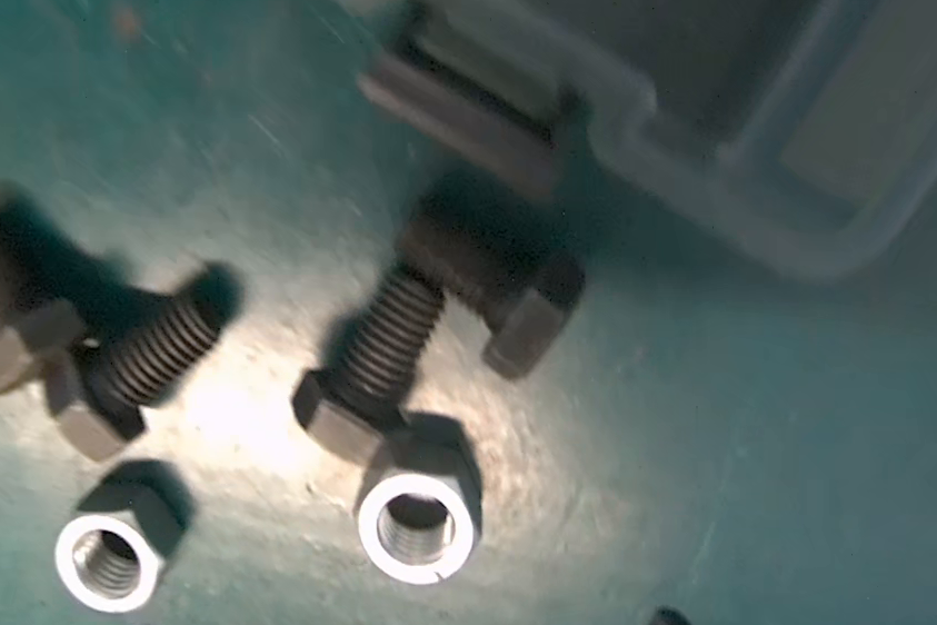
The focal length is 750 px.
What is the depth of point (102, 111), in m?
0.150
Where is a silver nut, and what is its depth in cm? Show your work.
Position in the image: (420, 507)
Edge pixels: (361, 489), (478, 535)
Apparent size = √((478 - 361)² + (535 - 489)²) = 126 px
Physical size ≈ 2.5 cm
Distance from the camera = focal length · physical size / apparent size = 750 · 2.5 / 126 = 14.9 cm
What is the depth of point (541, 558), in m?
0.160
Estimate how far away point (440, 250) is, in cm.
13.6
